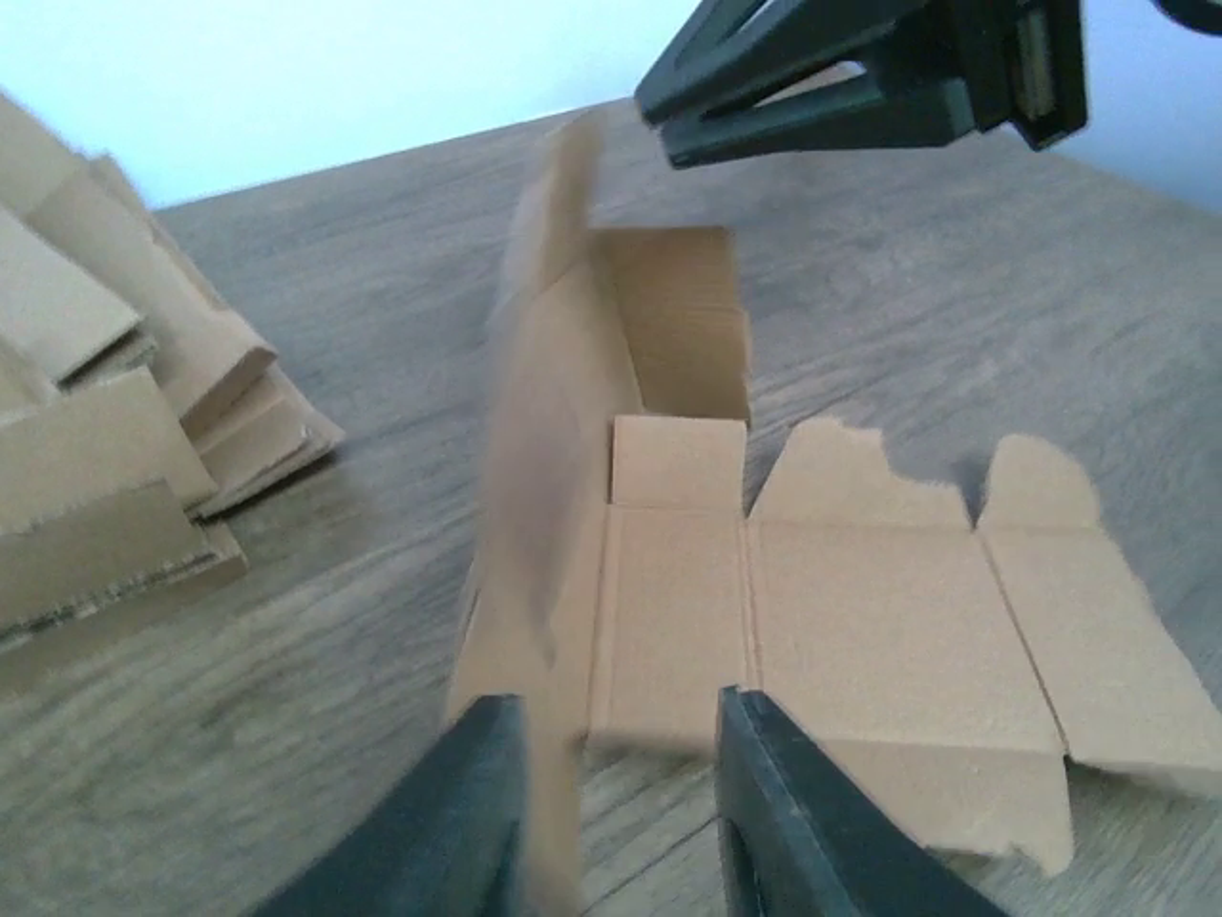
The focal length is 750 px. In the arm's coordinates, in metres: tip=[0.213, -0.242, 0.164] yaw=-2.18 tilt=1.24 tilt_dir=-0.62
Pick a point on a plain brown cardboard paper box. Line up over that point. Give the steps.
Plain brown cardboard paper box: pixel (625, 593)
Spot straight below the gripper: below the image
Offset right in the image: about 0.006 m
Offset up in the image: about 0.131 m
Image right, in the arm's axes = (cos(yaw), sin(yaw)) = (cos(-2.18), sin(-2.18)) = (-0.572, -0.820)
Image up, in the arm's axes = (-sin(yaw), cos(yaw)) = (0.820, -0.572)
Move = offset right * image right + offset up * image up = 0.006 * (-0.572, -0.820) + 0.131 * (0.820, -0.572) = (0.104, -0.080) m
Goal = tip + move = (0.213, -0.242) + (0.104, -0.080) = (0.317, -0.322) m
Distance to move = sqrt(0.104^2 + (-0.080)^2) = 0.131 m
Lined up before moving (within 0.02 m)? 0.131 >= 0.02, so no
